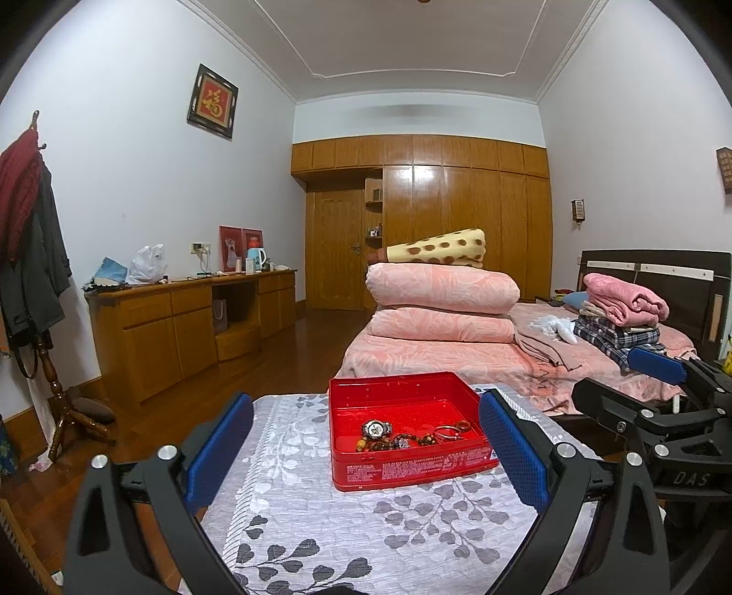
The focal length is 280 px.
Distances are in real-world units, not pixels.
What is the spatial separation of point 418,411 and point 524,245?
342.8cm

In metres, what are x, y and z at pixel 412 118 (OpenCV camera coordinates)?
(0.632, -2.637, 3.143)

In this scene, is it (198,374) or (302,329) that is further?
(302,329)

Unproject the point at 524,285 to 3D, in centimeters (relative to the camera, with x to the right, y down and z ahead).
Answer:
(204.7, -33.5, 322.0)

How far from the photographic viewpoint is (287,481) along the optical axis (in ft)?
1.048

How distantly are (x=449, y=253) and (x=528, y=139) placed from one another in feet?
10.967

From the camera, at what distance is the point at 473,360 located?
968 mm

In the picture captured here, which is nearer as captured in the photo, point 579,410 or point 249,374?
point 579,410

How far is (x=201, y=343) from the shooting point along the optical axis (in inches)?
64.63

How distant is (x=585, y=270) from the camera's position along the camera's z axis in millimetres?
2207

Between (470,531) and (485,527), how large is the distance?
0.020 m

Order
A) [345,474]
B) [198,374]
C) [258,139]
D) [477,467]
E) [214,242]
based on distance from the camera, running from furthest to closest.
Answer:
[258,139], [214,242], [198,374], [477,467], [345,474]

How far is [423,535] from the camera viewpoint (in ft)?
0.772

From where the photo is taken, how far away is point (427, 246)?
116.7cm

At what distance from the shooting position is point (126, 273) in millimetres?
1281

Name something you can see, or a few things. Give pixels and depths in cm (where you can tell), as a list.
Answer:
- brown bead bracelet [392, 443]
- red tin box [414, 471]: 31.6 cm
- metal ring [446, 430]
- wooden sideboard [184, 320]: 148.6 cm
- grey leaf-patterned cloth [319, 527]: 24.7 cm
- bed [457, 361]: 96.8 cm

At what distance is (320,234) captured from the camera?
4.120 metres

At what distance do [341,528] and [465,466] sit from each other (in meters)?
0.185
